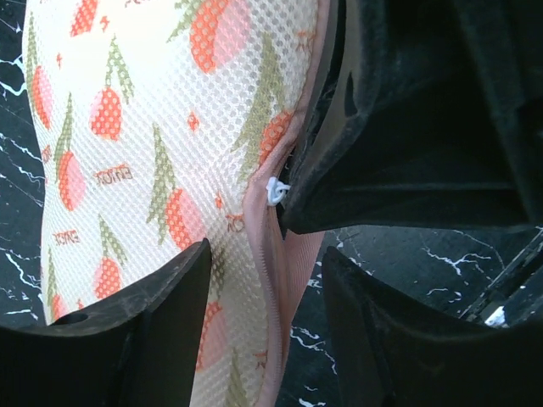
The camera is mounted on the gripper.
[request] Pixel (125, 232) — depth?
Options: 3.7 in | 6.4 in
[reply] 6.4 in
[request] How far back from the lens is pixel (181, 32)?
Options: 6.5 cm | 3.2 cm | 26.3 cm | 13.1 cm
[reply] 13.1 cm
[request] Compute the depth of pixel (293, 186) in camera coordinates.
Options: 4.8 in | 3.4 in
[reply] 4.8 in
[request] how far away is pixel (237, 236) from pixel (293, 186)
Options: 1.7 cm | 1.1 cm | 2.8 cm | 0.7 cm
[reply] 2.8 cm
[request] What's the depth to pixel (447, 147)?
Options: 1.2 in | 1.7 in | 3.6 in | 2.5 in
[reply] 3.6 in
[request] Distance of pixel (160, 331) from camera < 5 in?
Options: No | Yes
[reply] Yes
